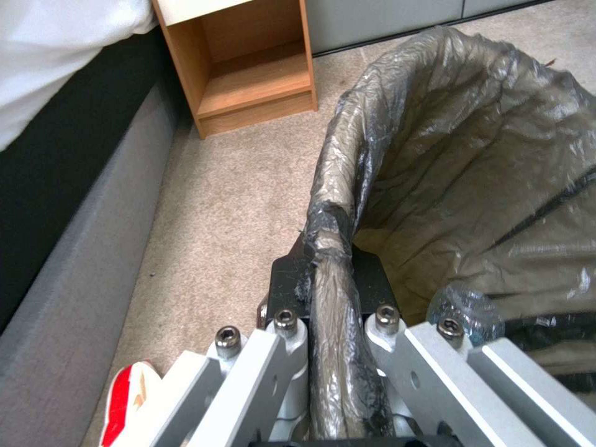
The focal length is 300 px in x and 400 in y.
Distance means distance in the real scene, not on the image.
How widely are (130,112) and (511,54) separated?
0.725 meters

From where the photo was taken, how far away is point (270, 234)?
26.43 inches

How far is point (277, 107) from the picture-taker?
0.921 meters

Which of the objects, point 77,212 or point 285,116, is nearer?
point 77,212

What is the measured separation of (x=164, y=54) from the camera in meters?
0.844

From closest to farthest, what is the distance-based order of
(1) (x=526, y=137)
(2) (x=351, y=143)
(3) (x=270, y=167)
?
(2) (x=351, y=143) < (1) (x=526, y=137) < (3) (x=270, y=167)

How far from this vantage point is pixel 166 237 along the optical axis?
735 mm

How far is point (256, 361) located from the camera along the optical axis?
8.1 centimetres

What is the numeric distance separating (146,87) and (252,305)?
1.635 ft

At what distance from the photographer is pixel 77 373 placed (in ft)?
1.622

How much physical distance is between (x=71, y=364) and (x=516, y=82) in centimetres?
62.2

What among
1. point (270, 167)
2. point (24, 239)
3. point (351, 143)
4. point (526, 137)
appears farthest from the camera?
point (270, 167)

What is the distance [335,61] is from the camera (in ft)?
3.477

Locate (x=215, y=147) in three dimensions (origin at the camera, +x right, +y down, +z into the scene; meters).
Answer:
(-0.246, -0.180, 0.908)

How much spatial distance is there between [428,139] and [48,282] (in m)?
0.554

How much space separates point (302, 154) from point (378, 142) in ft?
2.214

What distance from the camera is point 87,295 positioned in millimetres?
527

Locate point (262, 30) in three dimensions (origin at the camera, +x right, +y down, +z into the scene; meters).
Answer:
(-0.124, -0.511, 1.045)

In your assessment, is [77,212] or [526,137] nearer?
[526,137]

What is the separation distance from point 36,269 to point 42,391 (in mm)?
135

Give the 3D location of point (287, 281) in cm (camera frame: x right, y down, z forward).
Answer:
(-0.4, 1.5, 11.6)

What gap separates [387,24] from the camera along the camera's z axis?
1061 millimetres
